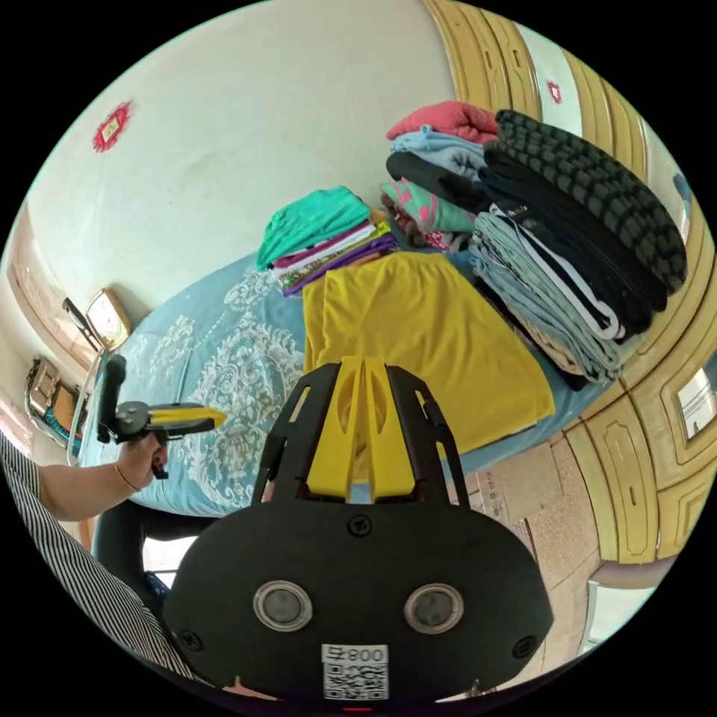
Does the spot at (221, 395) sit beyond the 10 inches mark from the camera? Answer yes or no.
yes

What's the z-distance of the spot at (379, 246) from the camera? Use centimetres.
around 56.9 centimetres

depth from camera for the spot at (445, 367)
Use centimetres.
around 32.8 centimetres

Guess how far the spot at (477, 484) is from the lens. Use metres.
around 0.774 metres

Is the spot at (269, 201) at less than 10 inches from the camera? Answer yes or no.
no

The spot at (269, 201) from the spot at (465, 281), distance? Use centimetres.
around 100.9 centimetres

